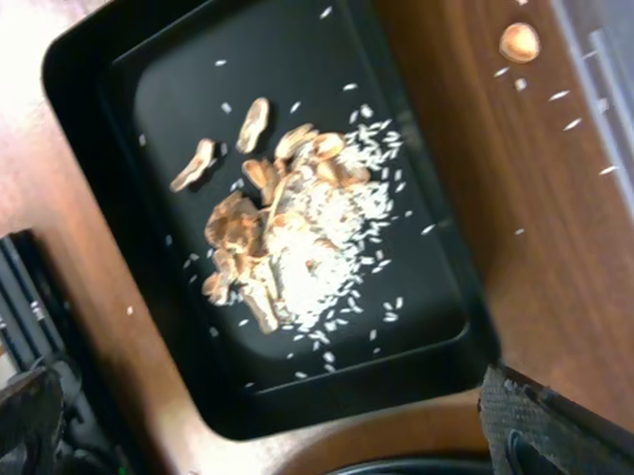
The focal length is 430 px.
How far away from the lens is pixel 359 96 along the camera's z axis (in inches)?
9.83

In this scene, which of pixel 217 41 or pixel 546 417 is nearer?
pixel 546 417

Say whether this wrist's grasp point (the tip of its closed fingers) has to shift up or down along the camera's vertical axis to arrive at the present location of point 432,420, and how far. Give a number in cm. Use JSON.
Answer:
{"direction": "down", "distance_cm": 8.6}

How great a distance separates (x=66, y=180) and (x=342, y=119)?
0.201m

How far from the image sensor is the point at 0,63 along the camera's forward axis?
28.2cm

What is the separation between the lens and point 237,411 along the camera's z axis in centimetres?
29.1

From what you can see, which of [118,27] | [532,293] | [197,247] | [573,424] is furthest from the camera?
[197,247]

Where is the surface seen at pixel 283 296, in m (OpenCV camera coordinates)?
(-0.023, 0.038, 0.280)

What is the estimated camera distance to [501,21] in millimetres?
233

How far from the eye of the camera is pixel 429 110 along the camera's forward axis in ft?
0.812

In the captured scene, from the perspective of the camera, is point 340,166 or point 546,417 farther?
point 340,166

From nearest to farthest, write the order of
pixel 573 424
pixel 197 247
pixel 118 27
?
pixel 573 424 < pixel 118 27 < pixel 197 247

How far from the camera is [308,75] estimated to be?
0.825ft

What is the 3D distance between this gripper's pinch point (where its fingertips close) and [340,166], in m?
0.180

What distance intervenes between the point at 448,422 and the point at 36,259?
31.6 centimetres

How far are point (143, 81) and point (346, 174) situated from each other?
0.145 m

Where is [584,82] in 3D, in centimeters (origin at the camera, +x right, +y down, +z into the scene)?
(13.7, -8.0, 23.3)

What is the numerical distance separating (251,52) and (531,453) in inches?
9.47

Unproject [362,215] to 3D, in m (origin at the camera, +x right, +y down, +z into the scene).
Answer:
(0.027, -0.013, 0.262)

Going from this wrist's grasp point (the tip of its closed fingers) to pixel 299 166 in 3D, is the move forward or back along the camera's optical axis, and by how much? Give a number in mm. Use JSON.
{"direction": "forward", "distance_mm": 163}

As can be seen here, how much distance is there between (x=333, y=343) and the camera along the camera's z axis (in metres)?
0.287

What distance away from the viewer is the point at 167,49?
260 mm

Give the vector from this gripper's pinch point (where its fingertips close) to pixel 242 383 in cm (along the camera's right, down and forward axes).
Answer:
(-4.4, 7.2, 21.1)

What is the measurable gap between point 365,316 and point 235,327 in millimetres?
90

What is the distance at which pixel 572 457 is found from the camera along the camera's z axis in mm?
71

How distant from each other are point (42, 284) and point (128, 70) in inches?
6.72

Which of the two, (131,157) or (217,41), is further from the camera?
(131,157)
